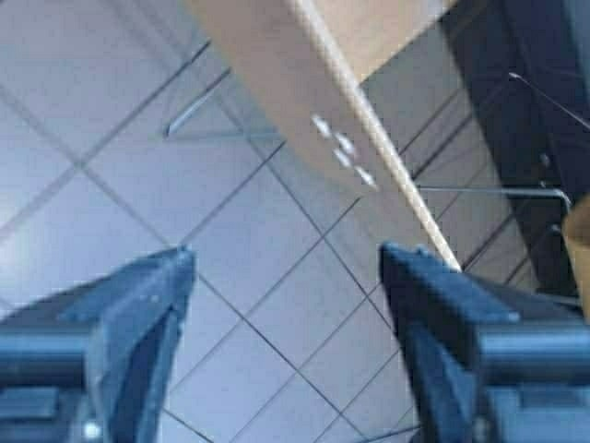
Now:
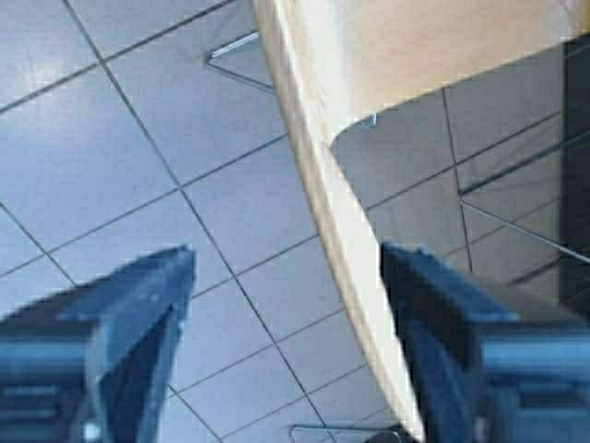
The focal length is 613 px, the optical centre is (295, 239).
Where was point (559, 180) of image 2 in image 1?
[484, 144]
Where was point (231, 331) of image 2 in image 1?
[256, 372]
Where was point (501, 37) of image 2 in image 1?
[396, 27]
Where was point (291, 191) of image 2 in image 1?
[268, 225]
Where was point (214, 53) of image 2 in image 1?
[170, 127]
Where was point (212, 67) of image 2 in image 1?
[171, 138]
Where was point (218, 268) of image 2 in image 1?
[226, 317]
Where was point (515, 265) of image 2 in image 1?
[477, 230]
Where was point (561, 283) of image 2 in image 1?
[522, 234]
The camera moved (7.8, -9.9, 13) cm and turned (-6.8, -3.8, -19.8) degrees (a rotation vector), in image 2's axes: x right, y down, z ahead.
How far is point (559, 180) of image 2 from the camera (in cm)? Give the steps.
In image 1: (484, 144)
Lens distortion: small
Without the rotation = (484, 144) rotated by (6.8, 3.8, 19.8) degrees = (568, 147)
Disparity in y = 147 − 180 = -33 px
Pixels from centre = 147 − 239 = -92 px
Depth = (focal length × move down − pixels from centre × move ahead) ÷ disparity = (613 × (-9.9) − (-92) × 13) ÷ (-33) = (-6068.7 − (-1196)) ÷ (-33) = -4872.7 ÷ (-33) = 147.7 cm
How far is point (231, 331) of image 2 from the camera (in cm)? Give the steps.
In image 1: (256, 372)
Lens distortion: small
Without the rotation = (256, 372) rotated by (6.8, 3.8, 19.8) degrees = (267, 285)
Disparity in y = 285 − 331 = -46 px
Pixels from centre = 285 − 239 = 46 px
Depth = (focal length × move down − pixels from centre × move ahead) ÷ disparity = (613 × (-9.9) − 46 × 13) ÷ (-46) = (-6068.7 − 598) ÷ (-46) = -6666.7 ÷ (-46) = 144.9 cm
